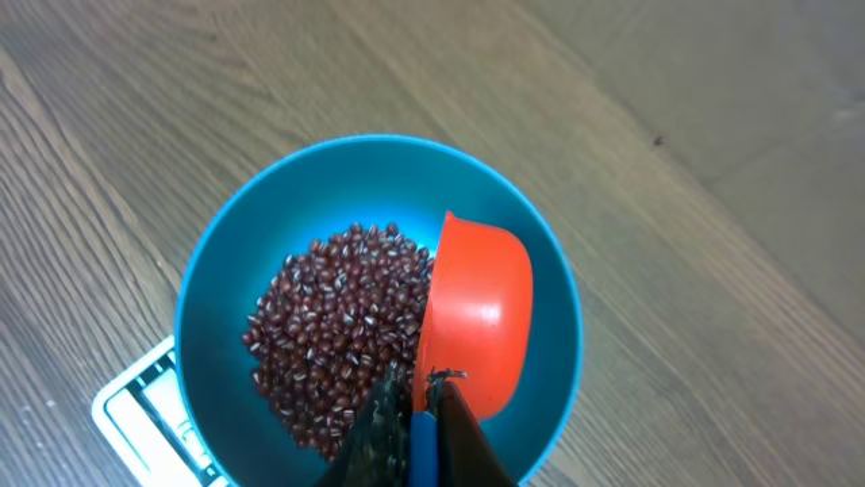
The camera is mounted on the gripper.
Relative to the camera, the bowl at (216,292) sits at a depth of 18.9 cm.
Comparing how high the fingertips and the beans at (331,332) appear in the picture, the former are lower.
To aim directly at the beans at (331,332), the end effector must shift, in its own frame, down.
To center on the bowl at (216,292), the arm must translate left.
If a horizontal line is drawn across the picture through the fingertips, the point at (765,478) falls below it.
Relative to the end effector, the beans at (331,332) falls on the left.
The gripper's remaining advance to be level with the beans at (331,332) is 10.7 cm.
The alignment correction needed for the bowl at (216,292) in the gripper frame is 9.2 cm to the left and 2.7 cm down.
